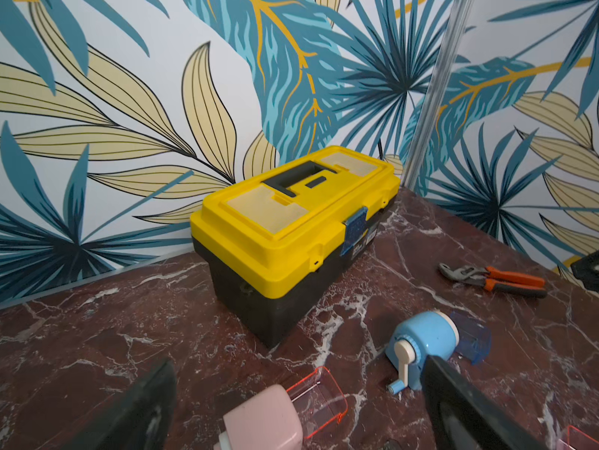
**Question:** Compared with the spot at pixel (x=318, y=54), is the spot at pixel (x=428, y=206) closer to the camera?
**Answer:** No.

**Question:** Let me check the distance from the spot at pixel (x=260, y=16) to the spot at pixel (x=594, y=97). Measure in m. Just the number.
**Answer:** 0.649

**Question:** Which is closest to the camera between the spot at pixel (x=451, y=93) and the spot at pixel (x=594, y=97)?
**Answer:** spot at pixel (x=594, y=97)

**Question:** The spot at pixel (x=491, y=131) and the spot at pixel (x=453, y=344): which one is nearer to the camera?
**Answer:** spot at pixel (x=453, y=344)

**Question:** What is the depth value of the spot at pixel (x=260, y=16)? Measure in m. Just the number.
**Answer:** 0.422

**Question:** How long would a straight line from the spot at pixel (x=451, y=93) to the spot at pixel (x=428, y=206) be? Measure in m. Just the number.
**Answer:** 0.298

